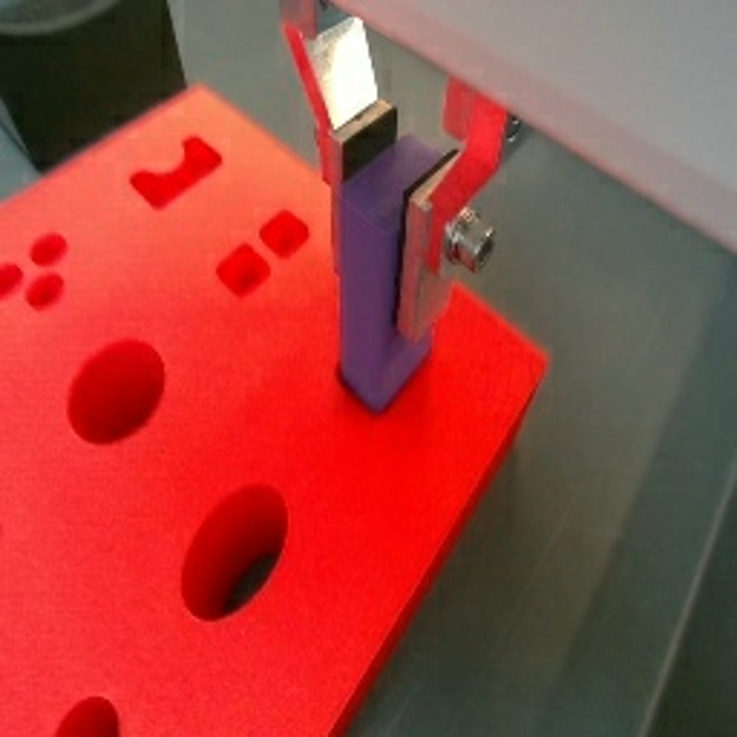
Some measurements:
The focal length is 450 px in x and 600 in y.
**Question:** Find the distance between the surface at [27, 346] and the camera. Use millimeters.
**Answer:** about 175 millimeters

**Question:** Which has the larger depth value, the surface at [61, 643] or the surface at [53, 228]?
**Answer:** the surface at [53, 228]

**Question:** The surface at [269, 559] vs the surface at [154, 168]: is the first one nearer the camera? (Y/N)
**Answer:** Y

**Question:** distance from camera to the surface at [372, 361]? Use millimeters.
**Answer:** about 152 millimeters

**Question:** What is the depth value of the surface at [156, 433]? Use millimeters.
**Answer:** about 159 millimeters

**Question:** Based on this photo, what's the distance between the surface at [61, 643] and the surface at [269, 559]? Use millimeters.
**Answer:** about 76 millimeters

